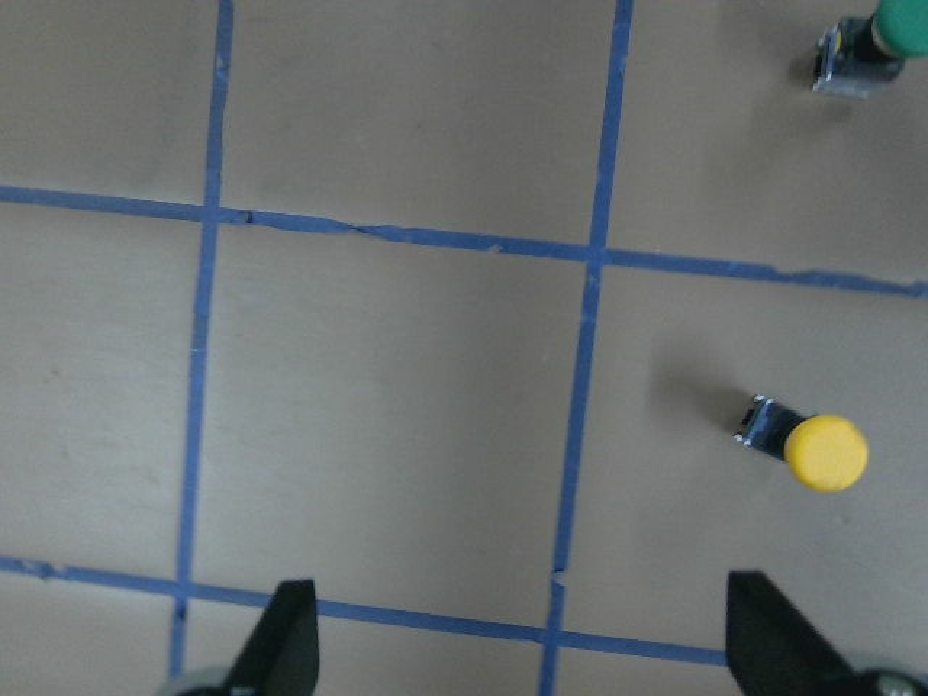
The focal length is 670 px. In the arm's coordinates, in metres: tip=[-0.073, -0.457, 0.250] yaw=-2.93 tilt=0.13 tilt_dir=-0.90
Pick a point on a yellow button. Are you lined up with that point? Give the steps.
Yellow button: pixel (827, 453)
Going straight down, the gripper lands at: (512, 442)
Offset right in the picture: about 0.153 m
Offset up in the picture: about 0.003 m
Picture right, in the arm's axes = (cos(yaw), sin(yaw)) = (cos(-2.93), sin(-2.93)) = (-0.978, -0.210)
Picture up, in the arm's axes = (-sin(yaw), cos(yaw)) = (0.210, -0.978)
Move = offset right * picture right + offset up * picture up = 0.153 * (-0.978, -0.210) + 0.003 * (0.210, -0.978) = (-0.149, -0.035) m
Target = tip + move = (-0.073, -0.457) + (-0.149, -0.035) = (-0.222, -0.492) m
Length of the move = sqrt((-0.149)^2 + (-0.035)^2) = 0.153 m
Lined up (within 0.02 m)? 0.153 >= 0.02, so no
